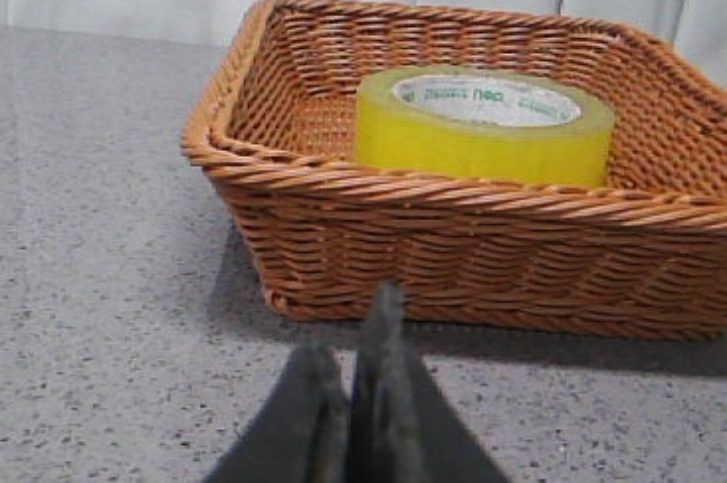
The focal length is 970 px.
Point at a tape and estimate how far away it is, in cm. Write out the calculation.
Location: (444, 119)
Edges: (357, 110), (611, 137)
Apparent size = √((611 - 357)² + (137 - 110)²) = 255 px
Physical size ≈ 10.5 cm
Distance = focal length · physical size / apparent size = 970 · 10.5 / 255 = 39.9 cm
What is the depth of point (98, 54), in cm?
71.6
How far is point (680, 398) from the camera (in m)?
0.327
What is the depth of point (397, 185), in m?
0.304
